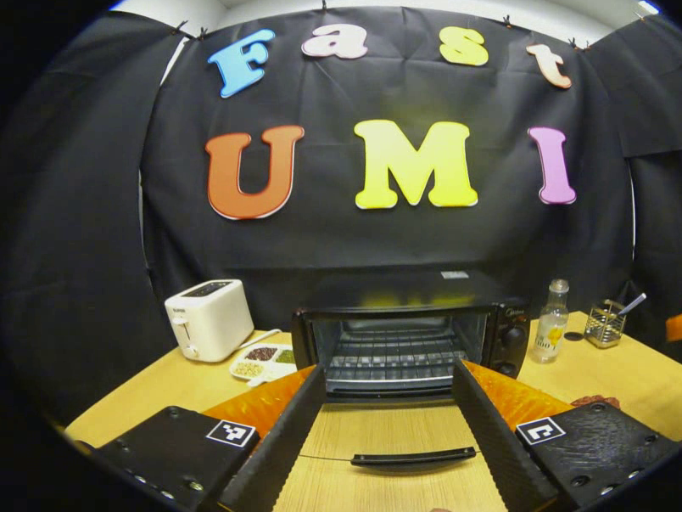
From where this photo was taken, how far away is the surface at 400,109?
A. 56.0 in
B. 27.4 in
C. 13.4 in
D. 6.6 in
B
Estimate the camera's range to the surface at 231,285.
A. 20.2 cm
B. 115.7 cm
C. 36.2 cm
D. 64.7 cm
D
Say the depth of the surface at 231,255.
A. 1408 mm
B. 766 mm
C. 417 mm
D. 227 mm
B
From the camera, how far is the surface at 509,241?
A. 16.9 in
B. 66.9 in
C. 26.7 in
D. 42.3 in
C
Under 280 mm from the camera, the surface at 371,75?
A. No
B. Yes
A
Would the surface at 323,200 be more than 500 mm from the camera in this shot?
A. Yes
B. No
A
